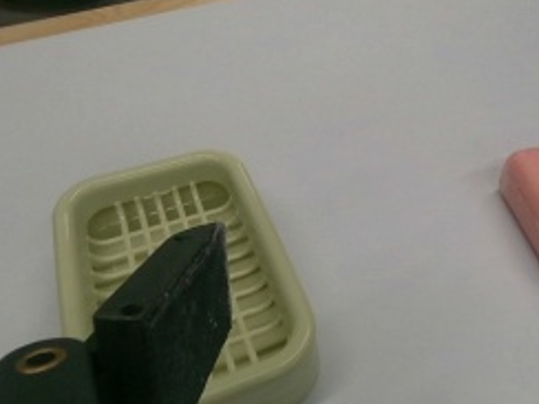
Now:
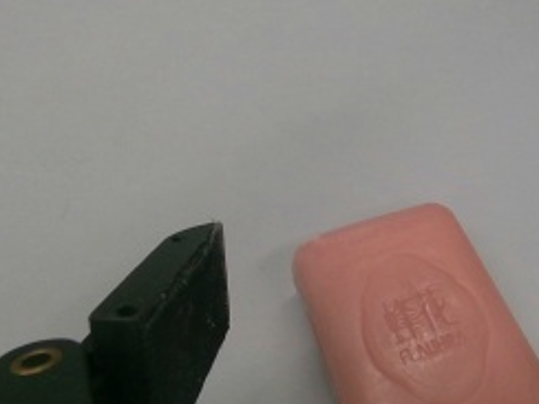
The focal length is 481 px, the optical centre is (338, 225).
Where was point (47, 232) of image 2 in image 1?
[332, 145]
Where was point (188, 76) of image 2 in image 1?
[402, 72]
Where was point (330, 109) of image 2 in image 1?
[499, 102]
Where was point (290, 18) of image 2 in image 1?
[463, 47]
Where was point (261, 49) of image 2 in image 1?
[448, 63]
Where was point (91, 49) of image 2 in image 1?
[334, 49]
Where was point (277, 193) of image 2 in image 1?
[473, 142]
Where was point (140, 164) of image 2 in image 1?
[382, 116]
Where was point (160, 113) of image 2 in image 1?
[388, 91]
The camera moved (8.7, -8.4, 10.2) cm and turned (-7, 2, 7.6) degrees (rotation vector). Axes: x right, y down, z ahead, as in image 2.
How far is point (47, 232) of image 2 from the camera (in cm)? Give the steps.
Same point in image 1: (332, 145)
Lens distortion: small
With the camera's turn undone = (332, 145) rotated by (7, -2, -7.6) degrees = (300, 86)
Parallax in x = 300 − 47 = 253 px
Pixels from centre = 300 − 338 = -38 px
Depth = (focal length × move right − pixels from centre × move ahead) / parallax = (481 × 8.7 − (-38) × 10.2) / 253 = (4184.7 − (-387.6)) / 253 = 4572.3 / 253 = 18.1 cm
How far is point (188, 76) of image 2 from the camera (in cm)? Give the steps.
Same point in image 1: (402, 72)
Lens distortion: small
With the camera's turn undone = (402, 72) rotated by (7, -2, -7.6) degrees = (362, -1)
Parallax in x = 362 − 188 = 174 px
Pixels from centre = 362 − 338 = 24 px
Depth = (focal length × move right − pixels from centre × move ahead) / parallax = (481 × 8.7 − 24 × 10.2) / 174 = (4184.7 − 244.8) / 174 = 3939.9 / 174 = 22.6 cm
